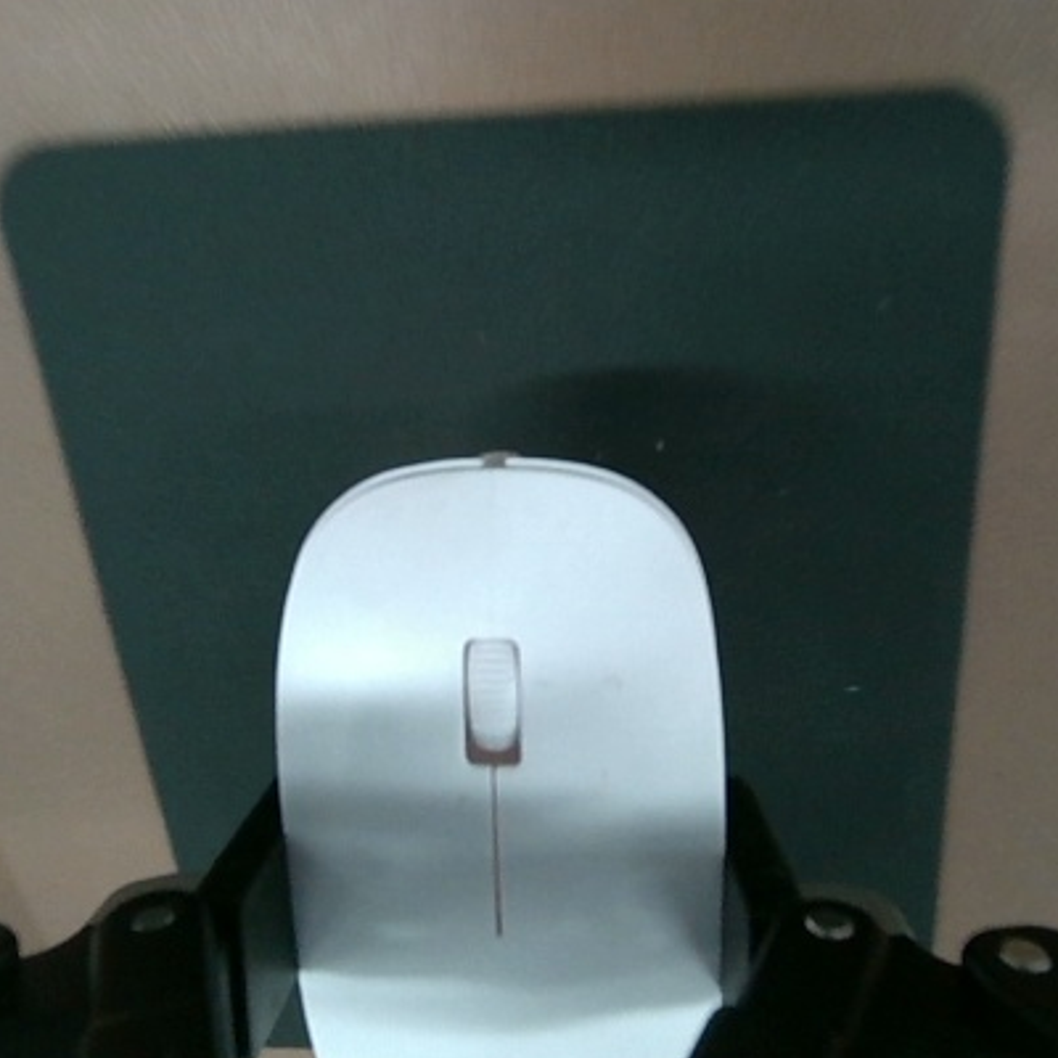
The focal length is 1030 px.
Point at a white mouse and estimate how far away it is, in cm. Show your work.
Location: (501, 683)
Endpoints: (281, 773), (723, 773)
Span in the image = 723 - 281 = 442 px
Physical span ≈ 5.6 cm
Depth = focal length * physical span / span in the image = 1030 * 5.6 / 442 = 13.0 cm
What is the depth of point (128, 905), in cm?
11.5
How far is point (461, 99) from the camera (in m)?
0.158
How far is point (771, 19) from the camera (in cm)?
15.2
